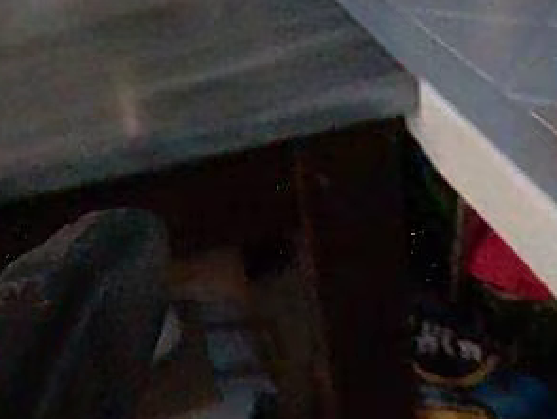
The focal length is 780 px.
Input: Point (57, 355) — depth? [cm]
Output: 6.8
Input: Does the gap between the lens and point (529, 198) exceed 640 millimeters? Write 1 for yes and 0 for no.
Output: 0
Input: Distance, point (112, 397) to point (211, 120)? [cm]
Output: 32.2
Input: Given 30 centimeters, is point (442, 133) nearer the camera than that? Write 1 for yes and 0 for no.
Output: 0
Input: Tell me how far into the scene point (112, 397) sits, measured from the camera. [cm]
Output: 8.2
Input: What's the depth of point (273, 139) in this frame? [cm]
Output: 40.3
